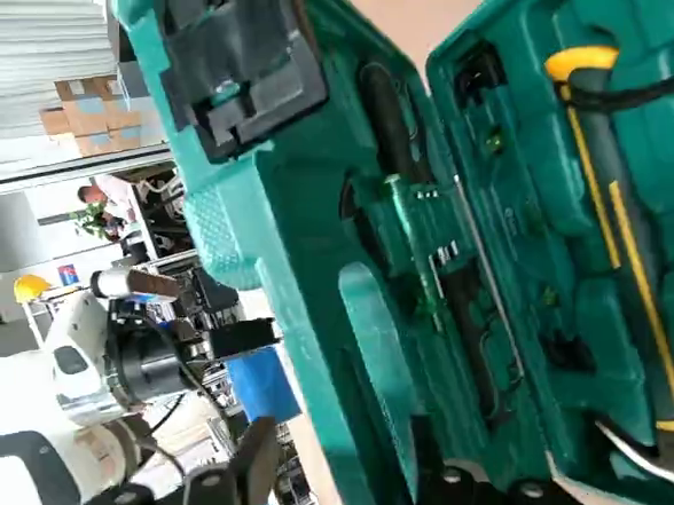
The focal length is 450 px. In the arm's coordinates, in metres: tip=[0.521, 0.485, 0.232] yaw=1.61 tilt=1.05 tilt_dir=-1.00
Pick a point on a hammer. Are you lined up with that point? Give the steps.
Hammer: pixel (619, 229)
Going straight down, the gripper lands at: (395, 404)
Gap right in the image ≈ -0.023 m (measured parallel to the ground, though from here the point appears right of the landing spot)
Gap up in the image ≈ 0.012 m
Image right, in the arm's axes = (cos(yaw), sin(yaw)) = (cos(1.61), sin(1.61)) = (-0.039, 0.999)
Image up, in the arm's axes = (-sin(yaw), cos(yaw)) = (-0.999, -0.039)
Move = gap right × image right + gap up × image up = -0.023 × (-0.039, 0.999) + 0.012 × (-0.999, -0.039) = (-0.011, -0.023) m
New position = tip + move = (0.521, 0.485) + (-0.011, -0.023) = (0.510, 0.462) m
Length of the move = √((-0.011)² + (-0.023)²) = 0.025 m
Lined up (within 0.02 m)? 0.025 ≥ 0.02, so no
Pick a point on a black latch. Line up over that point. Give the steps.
Black latch: pixel (236, 64)
Going straight down, the gripper lands at: (395, 404)
Gap right in the image ≈ -0.040 m
Gap up in the image ≈ 0.114 m
Image right, in the arm's axes = (cos(yaw), sin(yaw)) = (cos(1.61), sin(1.61)) = (-0.039, 0.999)
Image up, in the arm's axes = (-sin(yaw), cos(yaw)) = (-0.999, -0.039)
Move = gap right × image right + gap up × image up = -0.040 × (-0.039, 0.999) + 0.114 × (-0.999, -0.039) = (-0.112, -0.044) m
New position = tip + move = (0.521, 0.485) + (-0.112, -0.044) = (0.409, 0.441) m
Length of the move = √((-0.112)² + (-0.044)²) = 0.120 m
Lined up before the move (within 0.02 m)? 0.120 ≥ 0.02, so no
